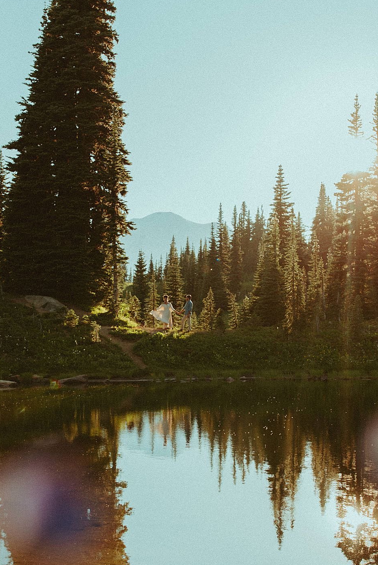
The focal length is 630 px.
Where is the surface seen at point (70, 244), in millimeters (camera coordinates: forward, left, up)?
(38086, 7143, 2277)

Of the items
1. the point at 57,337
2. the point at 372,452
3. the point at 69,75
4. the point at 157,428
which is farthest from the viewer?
the point at 69,75

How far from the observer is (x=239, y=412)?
73.1 feet

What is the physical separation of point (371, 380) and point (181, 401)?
16069 mm

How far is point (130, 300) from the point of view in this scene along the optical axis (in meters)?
70.9

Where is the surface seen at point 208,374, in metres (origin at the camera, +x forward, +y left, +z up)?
(35.48, -1.13, -5.25)

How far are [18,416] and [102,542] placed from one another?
40.8ft

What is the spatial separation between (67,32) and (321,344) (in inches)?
1006

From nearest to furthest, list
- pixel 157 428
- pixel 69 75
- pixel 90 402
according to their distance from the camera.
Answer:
1. pixel 157 428
2. pixel 90 402
3. pixel 69 75

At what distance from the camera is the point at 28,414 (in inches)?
814

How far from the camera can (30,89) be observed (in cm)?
4128

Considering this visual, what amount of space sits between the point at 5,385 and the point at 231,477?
17.4 m

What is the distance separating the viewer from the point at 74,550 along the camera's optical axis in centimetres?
827

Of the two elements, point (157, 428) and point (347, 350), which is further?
point (347, 350)

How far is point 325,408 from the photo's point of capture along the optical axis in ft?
78.1

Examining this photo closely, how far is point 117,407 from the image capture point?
905 inches

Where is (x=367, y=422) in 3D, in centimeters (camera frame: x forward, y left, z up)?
(2013, -571, -450)

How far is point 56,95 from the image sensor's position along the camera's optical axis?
134 ft

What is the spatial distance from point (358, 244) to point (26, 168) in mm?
26673

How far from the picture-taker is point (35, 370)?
99.5 ft

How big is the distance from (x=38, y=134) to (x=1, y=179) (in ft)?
48.1

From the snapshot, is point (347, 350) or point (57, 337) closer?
point (57, 337)

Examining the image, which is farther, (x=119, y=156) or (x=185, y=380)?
(x=119, y=156)
